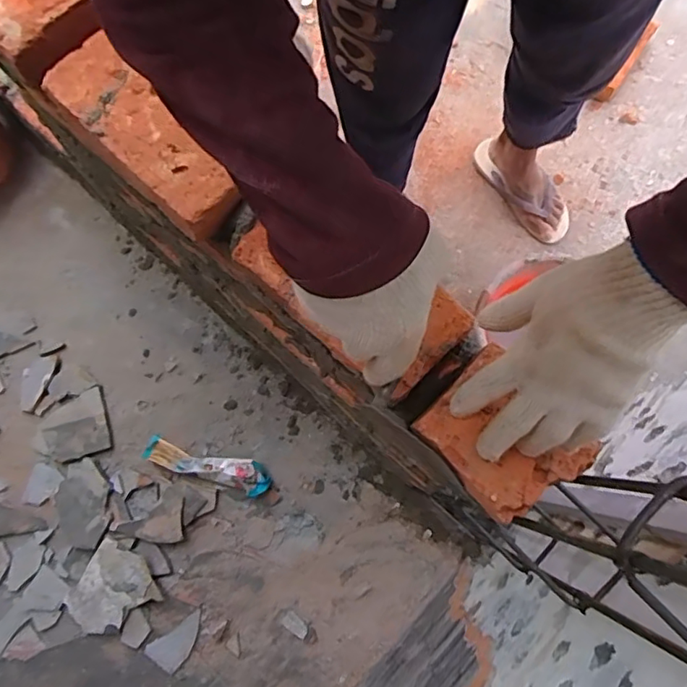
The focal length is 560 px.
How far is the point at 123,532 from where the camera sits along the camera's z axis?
100.0cm

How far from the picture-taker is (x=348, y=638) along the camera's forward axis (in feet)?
3.186

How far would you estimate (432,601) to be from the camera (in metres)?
0.978

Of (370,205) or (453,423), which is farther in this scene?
(453,423)

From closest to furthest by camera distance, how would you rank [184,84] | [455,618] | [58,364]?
1. [184,84]
2. [455,618]
3. [58,364]

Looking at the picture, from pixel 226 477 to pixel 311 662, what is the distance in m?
0.345

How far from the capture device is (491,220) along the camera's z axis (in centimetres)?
117.0

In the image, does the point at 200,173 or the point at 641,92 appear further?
the point at 641,92

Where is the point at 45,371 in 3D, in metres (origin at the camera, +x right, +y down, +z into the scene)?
(-0.564, 0.053, 1.067)

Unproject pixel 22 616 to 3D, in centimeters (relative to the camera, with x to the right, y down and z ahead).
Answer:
(-56.2, 47.8, 98.5)

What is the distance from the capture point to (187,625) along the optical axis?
977mm

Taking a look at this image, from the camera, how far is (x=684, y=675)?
1.392ft

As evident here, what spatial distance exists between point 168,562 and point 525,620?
62.8 centimetres

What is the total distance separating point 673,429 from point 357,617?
0.598 metres

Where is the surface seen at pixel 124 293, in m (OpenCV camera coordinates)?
(-0.433, -0.099, 1.112)

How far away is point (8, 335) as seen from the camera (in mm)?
1087

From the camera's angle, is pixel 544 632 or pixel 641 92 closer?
pixel 544 632

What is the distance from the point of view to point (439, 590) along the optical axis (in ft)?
3.222

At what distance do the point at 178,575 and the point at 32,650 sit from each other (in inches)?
10.58

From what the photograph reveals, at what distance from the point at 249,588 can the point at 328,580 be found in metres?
0.139

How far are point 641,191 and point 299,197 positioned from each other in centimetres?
114.3

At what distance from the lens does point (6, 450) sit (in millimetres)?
1040

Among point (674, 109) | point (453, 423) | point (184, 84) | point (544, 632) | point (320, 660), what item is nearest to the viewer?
point (184, 84)
